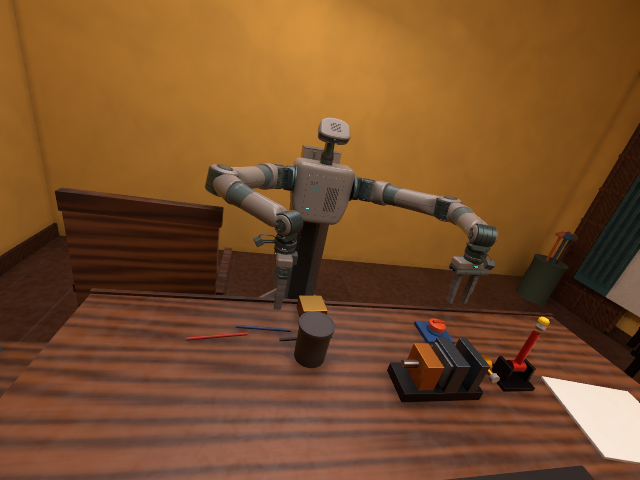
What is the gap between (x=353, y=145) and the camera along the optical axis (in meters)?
2.736

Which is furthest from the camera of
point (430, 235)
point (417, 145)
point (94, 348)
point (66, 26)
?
point (430, 235)

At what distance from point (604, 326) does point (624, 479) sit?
2.976 metres

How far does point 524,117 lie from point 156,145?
342.5 centimetres

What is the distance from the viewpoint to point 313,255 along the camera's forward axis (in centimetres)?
181.8

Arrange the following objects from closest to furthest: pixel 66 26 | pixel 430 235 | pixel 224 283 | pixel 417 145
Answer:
pixel 224 283 → pixel 66 26 → pixel 417 145 → pixel 430 235

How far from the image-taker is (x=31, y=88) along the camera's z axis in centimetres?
215.7

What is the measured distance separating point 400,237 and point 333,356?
251.5 centimetres

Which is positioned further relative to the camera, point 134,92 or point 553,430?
point 134,92

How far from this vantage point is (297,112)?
2.532m

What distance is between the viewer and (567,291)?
10.734 ft

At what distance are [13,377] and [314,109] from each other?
242.4 cm

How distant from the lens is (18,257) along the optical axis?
2.193 meters

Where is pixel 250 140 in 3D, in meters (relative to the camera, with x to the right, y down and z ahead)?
(-0.604, -0.865, 2.566)

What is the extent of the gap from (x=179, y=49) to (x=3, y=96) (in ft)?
3.854

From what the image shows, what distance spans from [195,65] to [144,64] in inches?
14.30

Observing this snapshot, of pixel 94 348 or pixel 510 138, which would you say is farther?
pixel 510 138

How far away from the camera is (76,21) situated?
2.040 m

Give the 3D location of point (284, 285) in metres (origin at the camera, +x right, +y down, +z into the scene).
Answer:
(-0.108, 0.138, 0.897)

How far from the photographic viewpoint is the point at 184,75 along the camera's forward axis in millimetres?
2280

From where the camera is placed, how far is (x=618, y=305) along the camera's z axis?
9.241ft

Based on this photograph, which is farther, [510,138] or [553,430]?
[510,138]

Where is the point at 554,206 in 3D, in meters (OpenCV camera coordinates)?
(2.733, -0.390, 3.441)
